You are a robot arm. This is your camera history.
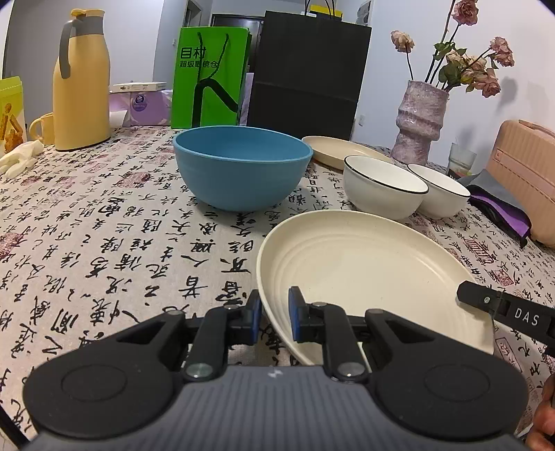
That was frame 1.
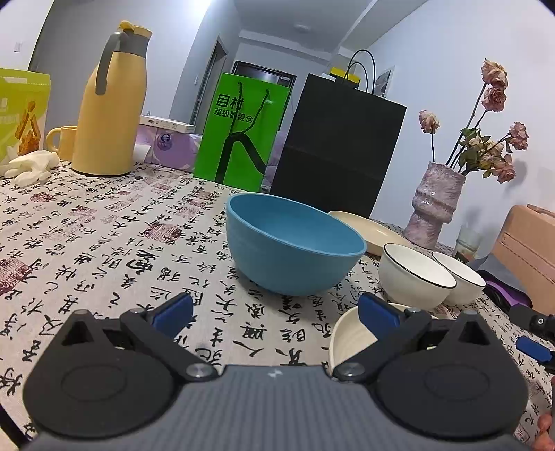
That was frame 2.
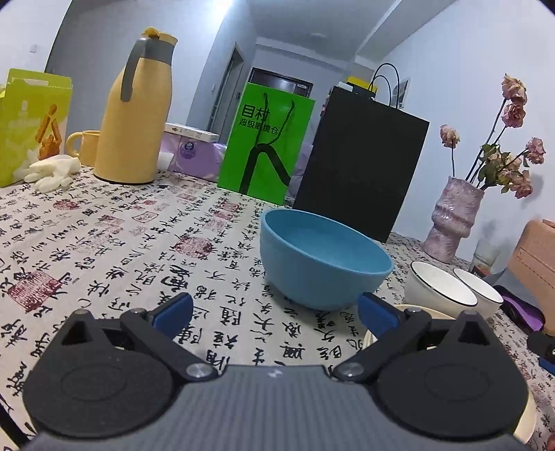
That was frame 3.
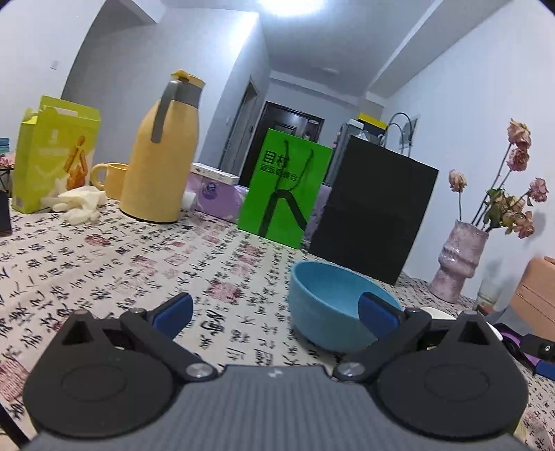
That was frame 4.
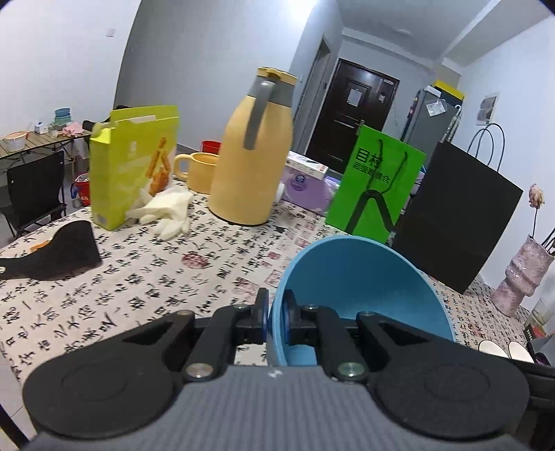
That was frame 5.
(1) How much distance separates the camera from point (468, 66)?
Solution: 228.0 cm
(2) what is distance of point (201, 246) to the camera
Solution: 44.9 cm
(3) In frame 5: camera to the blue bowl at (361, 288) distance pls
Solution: 20.4 cm
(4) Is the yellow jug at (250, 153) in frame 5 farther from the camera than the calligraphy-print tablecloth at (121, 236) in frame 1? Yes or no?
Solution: Yes
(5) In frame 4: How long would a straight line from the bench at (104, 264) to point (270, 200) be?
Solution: 46.4 cm
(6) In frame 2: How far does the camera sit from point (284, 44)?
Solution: 398.6 cm
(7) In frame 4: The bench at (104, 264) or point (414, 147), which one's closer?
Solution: The bench at (104, 264)
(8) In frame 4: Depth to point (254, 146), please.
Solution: 505.4 cm
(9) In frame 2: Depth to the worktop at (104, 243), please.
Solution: 24.2 cm
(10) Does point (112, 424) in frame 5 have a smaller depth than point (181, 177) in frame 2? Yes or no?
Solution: Yes
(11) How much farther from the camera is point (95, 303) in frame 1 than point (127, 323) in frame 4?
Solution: 7.3 cm
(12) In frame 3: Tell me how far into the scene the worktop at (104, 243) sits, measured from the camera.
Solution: 25.2 cm
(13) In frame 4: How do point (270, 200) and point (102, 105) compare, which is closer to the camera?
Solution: Point (270, 200)
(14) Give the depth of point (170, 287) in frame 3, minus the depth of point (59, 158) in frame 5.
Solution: -69.6 cm
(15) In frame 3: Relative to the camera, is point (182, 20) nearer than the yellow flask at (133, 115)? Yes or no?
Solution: No
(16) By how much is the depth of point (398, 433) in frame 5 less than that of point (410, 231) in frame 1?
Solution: 21.4 cm
